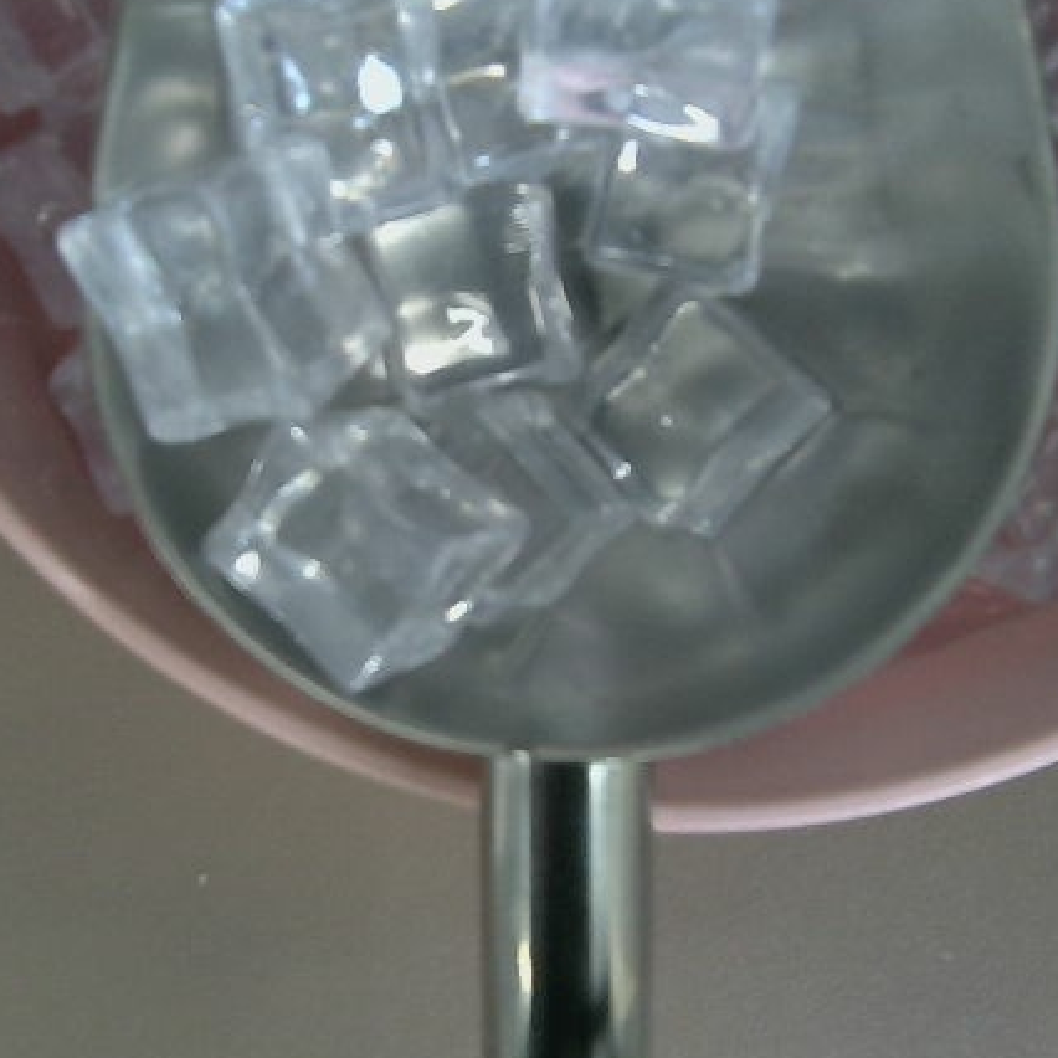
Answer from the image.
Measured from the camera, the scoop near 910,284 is 12 centimeters away.
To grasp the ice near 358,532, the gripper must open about 3 centimeters.
